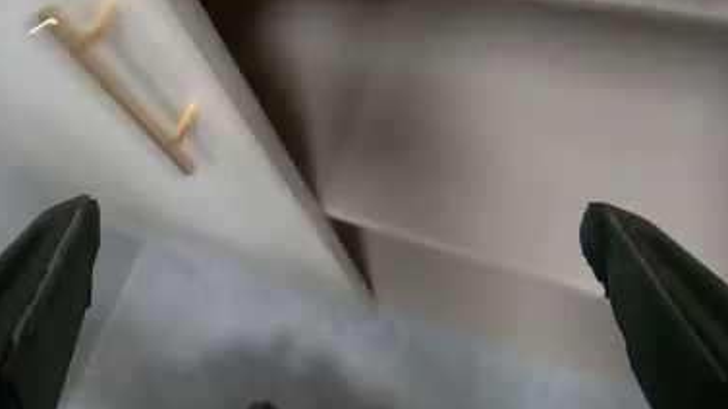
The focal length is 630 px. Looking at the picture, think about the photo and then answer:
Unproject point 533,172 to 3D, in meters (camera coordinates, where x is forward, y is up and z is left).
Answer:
(0.493, 0.023, -0.126)

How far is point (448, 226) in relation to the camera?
488 mm

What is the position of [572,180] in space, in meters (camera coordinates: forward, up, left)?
(0.485, 0.017, -0.152)

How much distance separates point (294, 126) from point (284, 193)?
102 millimetres

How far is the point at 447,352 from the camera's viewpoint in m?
0.843

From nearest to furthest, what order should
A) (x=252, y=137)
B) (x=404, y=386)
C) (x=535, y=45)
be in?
(x=252, y=137) → (x=535, y=45) → (x=404, y=386)

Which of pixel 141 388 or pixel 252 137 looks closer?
pixel 252 137

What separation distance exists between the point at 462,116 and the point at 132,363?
682mm

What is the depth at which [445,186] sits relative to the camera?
19.76 inches

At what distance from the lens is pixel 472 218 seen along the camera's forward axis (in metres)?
0.486

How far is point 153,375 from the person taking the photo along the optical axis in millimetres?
927

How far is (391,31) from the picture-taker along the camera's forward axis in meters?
0.562

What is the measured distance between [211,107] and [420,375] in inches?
22.90

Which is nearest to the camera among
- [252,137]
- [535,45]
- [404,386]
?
[252,137]

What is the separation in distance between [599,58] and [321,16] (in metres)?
0.238

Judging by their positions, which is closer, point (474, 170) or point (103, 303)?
point (474, 170)

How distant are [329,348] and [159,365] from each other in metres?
0.270

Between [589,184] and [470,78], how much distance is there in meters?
0.130

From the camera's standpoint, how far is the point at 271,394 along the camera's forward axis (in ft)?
2.896

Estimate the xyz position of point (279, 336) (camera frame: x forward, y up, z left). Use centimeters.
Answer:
(90.4, -19.3, 12.5)

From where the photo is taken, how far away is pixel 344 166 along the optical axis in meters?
0.531

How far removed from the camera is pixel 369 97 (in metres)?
0.547

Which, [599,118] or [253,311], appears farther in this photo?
[253,311]
